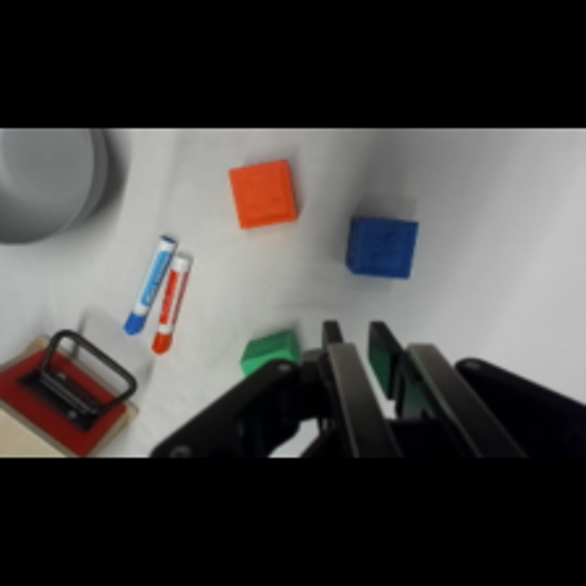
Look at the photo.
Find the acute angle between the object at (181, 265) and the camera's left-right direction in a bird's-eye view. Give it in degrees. about 73 degrees
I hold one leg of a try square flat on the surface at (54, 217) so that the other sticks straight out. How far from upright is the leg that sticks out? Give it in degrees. about 42 degrees
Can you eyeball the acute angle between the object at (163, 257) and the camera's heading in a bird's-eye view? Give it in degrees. about 22 degrees
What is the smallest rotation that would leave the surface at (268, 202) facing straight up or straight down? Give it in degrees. about 1 degree
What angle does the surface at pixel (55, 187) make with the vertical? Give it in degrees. about 88 degrees
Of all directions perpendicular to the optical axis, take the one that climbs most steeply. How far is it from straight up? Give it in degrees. about 77 degrees
